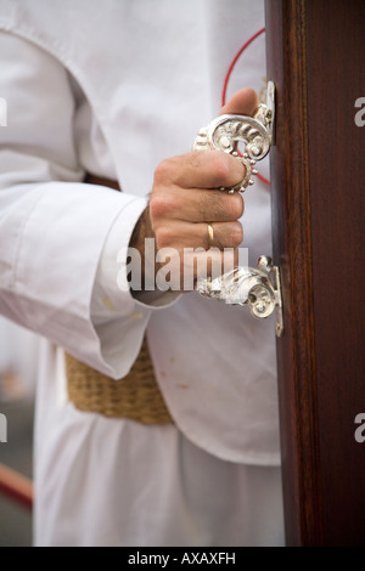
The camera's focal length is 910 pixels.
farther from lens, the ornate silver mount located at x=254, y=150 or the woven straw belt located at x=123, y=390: The woven straw belt.
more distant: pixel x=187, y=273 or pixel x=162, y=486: Pixel x=162, y=486.
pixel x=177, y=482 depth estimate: 28 in.
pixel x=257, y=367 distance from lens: 26 in.
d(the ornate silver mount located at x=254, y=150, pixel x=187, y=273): 3 in.
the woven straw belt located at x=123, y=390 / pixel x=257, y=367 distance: 4 in.
